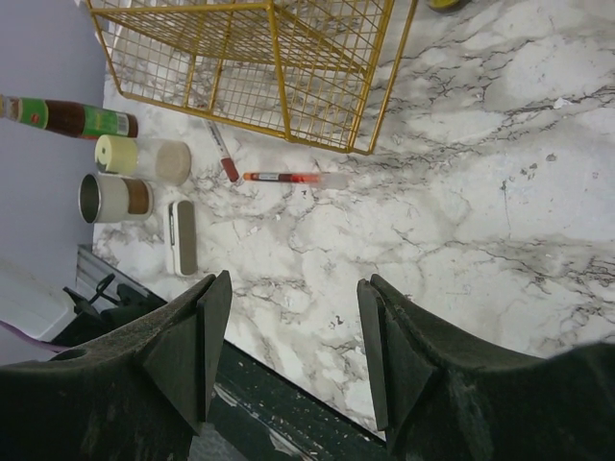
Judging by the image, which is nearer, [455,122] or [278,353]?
[455,122]

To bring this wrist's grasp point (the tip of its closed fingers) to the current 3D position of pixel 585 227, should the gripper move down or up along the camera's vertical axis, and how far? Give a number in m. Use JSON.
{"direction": "up", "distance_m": 0.024}

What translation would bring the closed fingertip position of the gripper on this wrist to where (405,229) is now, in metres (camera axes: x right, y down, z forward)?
(0.090, -0.023, 0.185)

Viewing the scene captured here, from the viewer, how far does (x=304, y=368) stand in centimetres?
41.2

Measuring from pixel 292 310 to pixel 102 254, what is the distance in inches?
19.10

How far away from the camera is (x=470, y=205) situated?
0.979 ft

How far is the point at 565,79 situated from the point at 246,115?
0.325 m

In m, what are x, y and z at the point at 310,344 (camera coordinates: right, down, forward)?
(0.000, 0.119, 0.405)

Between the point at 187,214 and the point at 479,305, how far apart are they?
0.383 m

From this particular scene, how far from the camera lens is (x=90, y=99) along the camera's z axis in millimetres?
731

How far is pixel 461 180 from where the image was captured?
30.2 centimetres

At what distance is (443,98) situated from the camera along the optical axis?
30.9 cm

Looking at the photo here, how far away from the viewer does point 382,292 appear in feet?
0.384

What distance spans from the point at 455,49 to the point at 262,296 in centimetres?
31.9

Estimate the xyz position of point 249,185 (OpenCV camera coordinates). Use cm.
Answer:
(-7.4, -5.7, 45.7)

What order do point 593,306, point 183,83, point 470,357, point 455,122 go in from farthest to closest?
point 183,83, point 455,122, point 593,306, point 470,357

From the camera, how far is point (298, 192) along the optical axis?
1.341 ft

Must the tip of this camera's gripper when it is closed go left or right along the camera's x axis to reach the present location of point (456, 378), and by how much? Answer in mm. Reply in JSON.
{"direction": "right", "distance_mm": 27}

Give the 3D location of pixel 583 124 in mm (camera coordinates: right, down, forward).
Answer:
(185, -74, 251)

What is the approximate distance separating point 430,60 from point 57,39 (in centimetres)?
68.8

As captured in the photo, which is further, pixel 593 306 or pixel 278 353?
pixel 278 353

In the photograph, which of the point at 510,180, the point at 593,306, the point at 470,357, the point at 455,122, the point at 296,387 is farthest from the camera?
the point at 296,387

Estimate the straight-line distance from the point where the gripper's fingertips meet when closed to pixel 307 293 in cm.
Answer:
26.1

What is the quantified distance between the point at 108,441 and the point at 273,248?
1.222 ft

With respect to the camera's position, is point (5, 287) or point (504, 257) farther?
point (5, 287)

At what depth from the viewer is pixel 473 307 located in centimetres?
30.0

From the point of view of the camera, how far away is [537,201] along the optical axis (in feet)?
0.883
